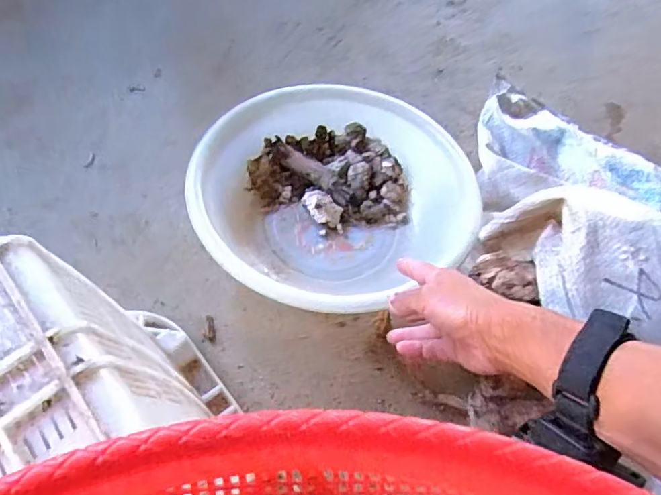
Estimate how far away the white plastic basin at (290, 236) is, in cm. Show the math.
Opposite edges: (185, 197), (482, 199)
True size ≈ 34.5 cm
Size in pixels = √((482 - 185)² + (199 - 197)²) = 297 px
Focal length ≈ 530 px
Depth = focal length · true size / size in pixels = 530 · 34.5 / 297 = 61.6 cm
